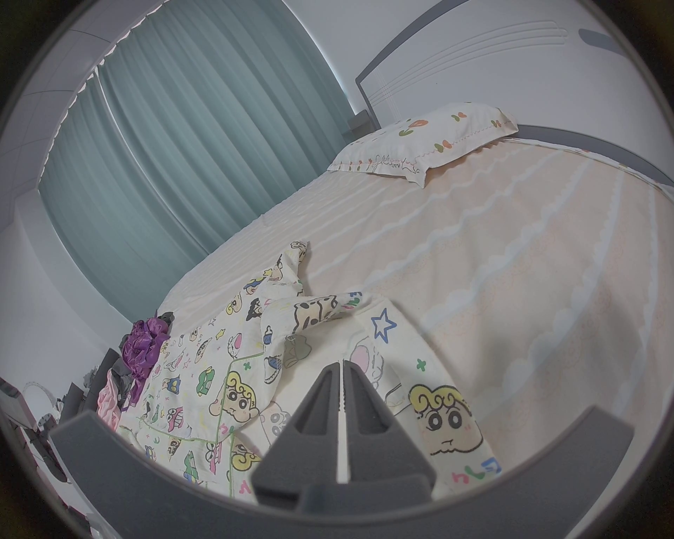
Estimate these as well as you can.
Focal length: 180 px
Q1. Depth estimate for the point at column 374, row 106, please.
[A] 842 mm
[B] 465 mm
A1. A

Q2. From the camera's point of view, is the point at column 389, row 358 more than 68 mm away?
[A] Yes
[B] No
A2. A

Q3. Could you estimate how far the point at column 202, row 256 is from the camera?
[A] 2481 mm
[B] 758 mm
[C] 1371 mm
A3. C

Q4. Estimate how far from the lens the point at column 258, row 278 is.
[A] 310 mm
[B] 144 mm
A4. A

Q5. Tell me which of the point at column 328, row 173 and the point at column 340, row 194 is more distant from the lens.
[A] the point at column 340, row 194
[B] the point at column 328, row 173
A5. B

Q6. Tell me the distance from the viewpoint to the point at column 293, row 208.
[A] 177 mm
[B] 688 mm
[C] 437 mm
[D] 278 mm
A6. B

